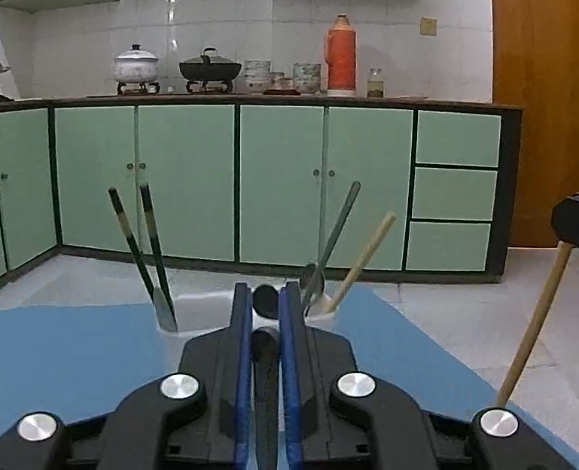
[request] At which pixel can you see the orange thermos, and how far away, in metres?
[reply] (341, 56), 1.79 m
[request] distance from point (57, 340) to the white utensil holder at (188, 319)?
[reply] 0.27 m.
[request] Give the pixel coordinates of the blue mat.
[reply] (38, 379)
